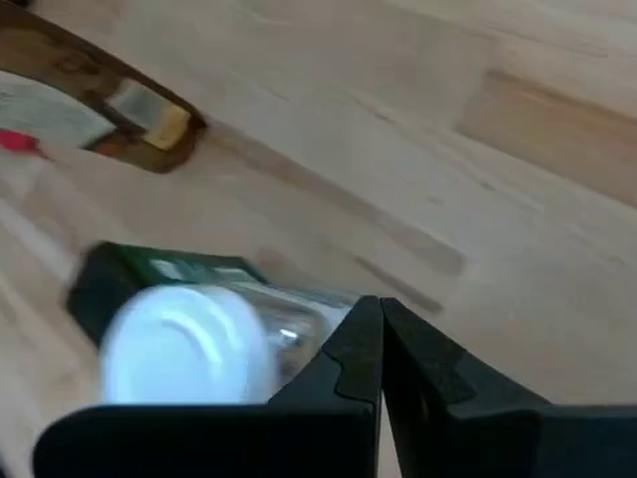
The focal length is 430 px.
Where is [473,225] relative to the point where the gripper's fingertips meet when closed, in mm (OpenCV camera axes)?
(48, -25, 66)

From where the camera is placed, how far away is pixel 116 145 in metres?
0.231

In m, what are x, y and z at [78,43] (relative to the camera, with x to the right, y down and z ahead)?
(-0.097, -0.079, 0.178)

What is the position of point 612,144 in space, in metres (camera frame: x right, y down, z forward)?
(0.110, -0.035, 0.154)

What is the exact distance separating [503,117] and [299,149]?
0.097 meters

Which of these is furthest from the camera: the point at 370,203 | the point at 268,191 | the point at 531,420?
the point at 268,191

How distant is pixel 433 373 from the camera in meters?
0.065

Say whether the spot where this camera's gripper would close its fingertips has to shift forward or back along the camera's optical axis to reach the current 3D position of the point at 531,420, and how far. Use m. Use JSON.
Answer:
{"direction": "back", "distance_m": 0.073}

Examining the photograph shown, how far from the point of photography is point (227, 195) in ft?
0.778

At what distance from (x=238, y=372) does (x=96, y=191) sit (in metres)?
0.244

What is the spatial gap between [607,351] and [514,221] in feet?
0.188

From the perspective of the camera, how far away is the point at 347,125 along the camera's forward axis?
8.17 inches

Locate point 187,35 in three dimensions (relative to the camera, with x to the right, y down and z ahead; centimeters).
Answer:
(-8.0, -12.5, 26.7)

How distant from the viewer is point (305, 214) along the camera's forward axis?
21.2 cm

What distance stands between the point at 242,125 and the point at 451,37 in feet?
0.380

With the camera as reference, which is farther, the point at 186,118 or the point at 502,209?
the point at 186,118

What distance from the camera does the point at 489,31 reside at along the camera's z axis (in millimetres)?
180

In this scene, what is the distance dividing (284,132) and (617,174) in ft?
0.492

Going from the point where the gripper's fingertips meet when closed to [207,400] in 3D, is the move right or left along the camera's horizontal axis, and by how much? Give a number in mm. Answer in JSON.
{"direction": "left", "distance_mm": 40}

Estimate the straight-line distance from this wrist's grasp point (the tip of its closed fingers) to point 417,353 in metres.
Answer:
0.036

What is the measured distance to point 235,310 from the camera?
10.0cm

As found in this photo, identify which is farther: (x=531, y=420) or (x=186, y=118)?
(x=186, y=118)

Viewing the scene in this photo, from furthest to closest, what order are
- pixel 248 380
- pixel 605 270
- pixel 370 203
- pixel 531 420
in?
pixel 370 203 → pixel 605 270 → pixel 248 380 → pixel 531 420

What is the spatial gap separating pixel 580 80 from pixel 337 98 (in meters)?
0.105

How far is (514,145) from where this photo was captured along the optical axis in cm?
17.1

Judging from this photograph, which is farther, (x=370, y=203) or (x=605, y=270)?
(x=370, y=203)

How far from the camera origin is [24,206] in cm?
32.7
